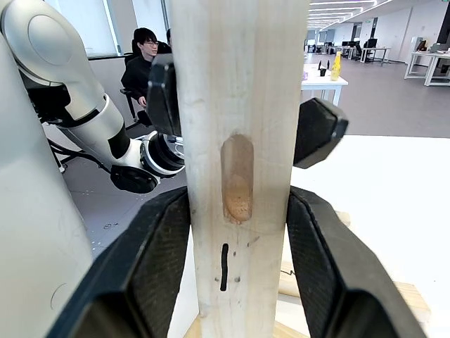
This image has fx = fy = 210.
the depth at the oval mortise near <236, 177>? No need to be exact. It's roughly 8 centimetres from the lens.
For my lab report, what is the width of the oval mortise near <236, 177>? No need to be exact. Just about 1 centimetre.
